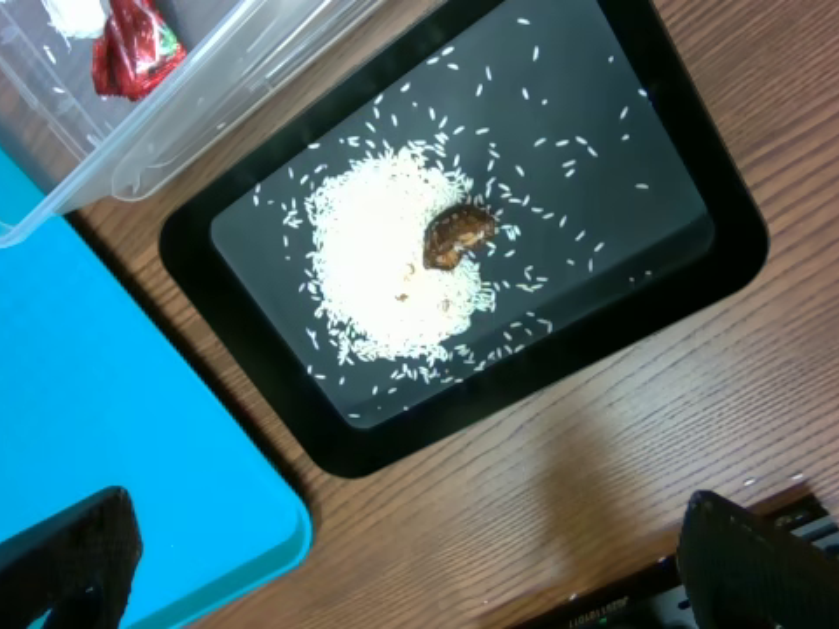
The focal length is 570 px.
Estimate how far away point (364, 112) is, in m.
0.305
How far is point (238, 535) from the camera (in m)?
0.423
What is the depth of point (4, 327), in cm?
39.0
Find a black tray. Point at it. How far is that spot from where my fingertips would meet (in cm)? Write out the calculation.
Where the fingertips would meet: at (404, 520), depth ≈ 9.5 cm
Black tray: at (684, 252), depth ≈ 30.5 cm
Forward = object depth - fingertip depth = 30.5 - 9.5 = 21.0 cm
Right of the fingertips ≈ 15.1 cm
Down from the fingertips ≈ -6.7 cm
Total distance = √(forward² + right² + down²) = √(21.0² + 15.1² + (-6.7)²) = 26.7 cm
